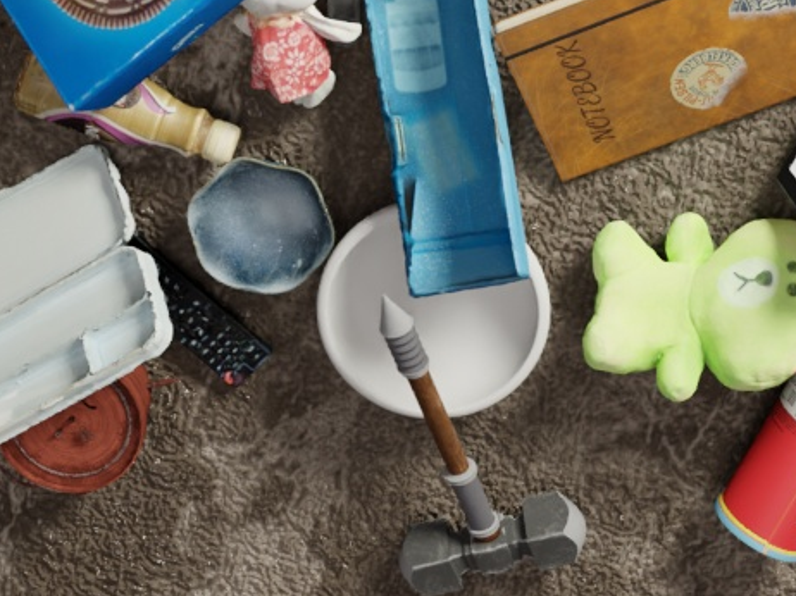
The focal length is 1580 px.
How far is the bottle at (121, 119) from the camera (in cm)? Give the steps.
Edge pixels: (17, 82), (240, 138)
Actual size ≈ 17.3 cm
Size in the image = sqrt((240 - 17)^2 + (138 - 82)^2) = 230 px
Depth = focal length * actual size / size in the image = 1580 * 17.3 / 230 = 118.8 cm
